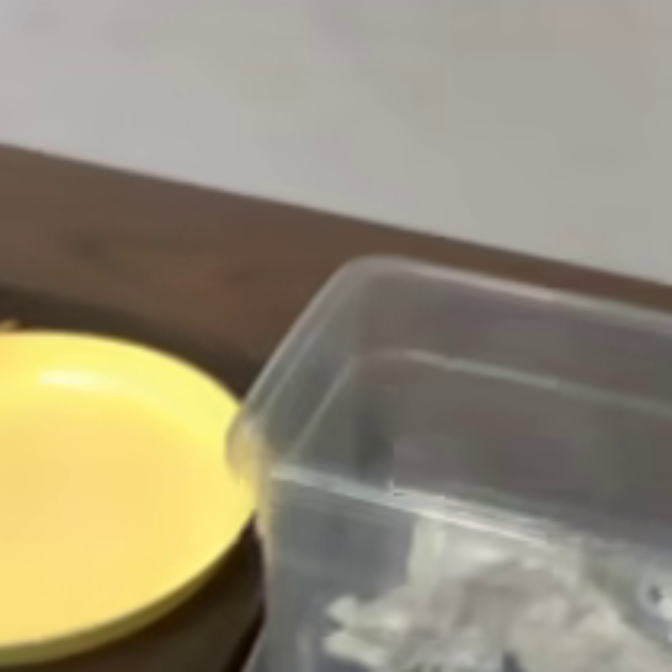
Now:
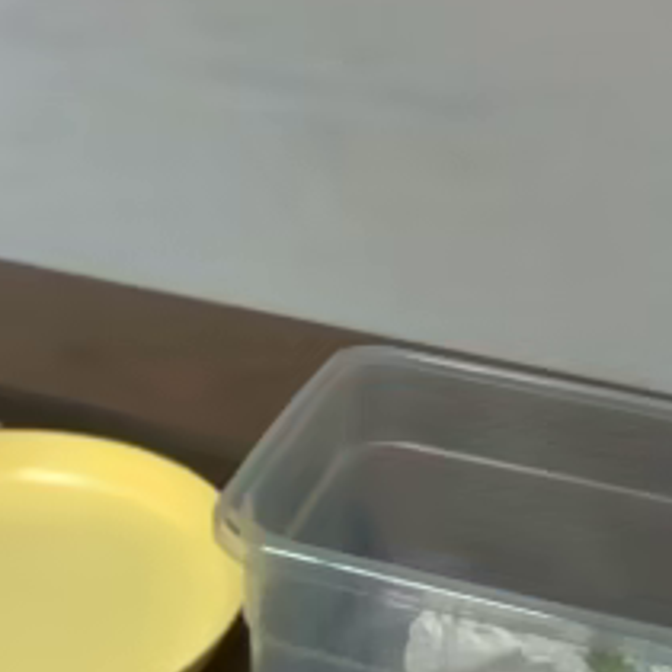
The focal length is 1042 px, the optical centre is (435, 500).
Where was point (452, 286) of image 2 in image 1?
[461, 175]
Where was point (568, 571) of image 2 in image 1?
[567, 475]
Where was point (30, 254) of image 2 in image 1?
[35, 139]
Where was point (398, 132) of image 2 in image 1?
[405, 15]
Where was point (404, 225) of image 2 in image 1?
[412, 112]
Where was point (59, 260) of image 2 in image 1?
[64, 146]
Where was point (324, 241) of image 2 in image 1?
[331, 128]
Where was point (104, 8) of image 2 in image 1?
out of view
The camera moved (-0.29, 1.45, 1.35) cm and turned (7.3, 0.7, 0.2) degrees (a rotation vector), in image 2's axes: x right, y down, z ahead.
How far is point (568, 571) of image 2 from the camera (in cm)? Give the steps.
Same point in image 1: (567, 475)
Lens distortion: small
With the camera's turn undone = (567, 475) rotated by (-7.3, -0.7, -0.2) degrees = (555, 608)
Disparity in y = 608 - 571 = 37 px
Pixels from centre = 608 - 500 = 108 px
Depth = (focal length × move down - pixels from centre × move ahead) / disparity = (1042 × 1.45 - 108 × 1.35) / 37 = (1510.9 - 145.8) / 37 = 1365.1 / 37 = 36.9 cm
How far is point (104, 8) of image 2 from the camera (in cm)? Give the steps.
Same point in image 1: out of view, so can't triangulate
Depth ≈ 57.9 cm
